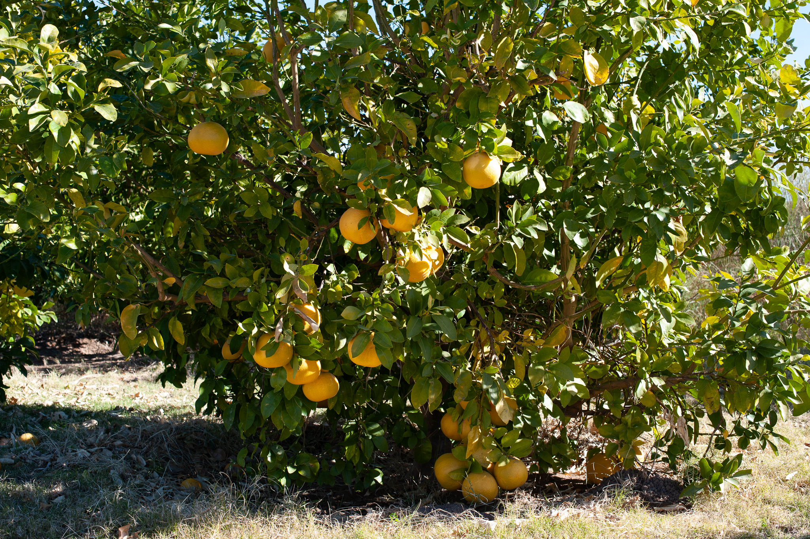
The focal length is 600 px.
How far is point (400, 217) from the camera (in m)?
1.807
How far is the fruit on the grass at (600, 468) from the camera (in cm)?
300.6
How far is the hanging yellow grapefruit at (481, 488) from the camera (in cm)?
256.8
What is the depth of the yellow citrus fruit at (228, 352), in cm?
243.2
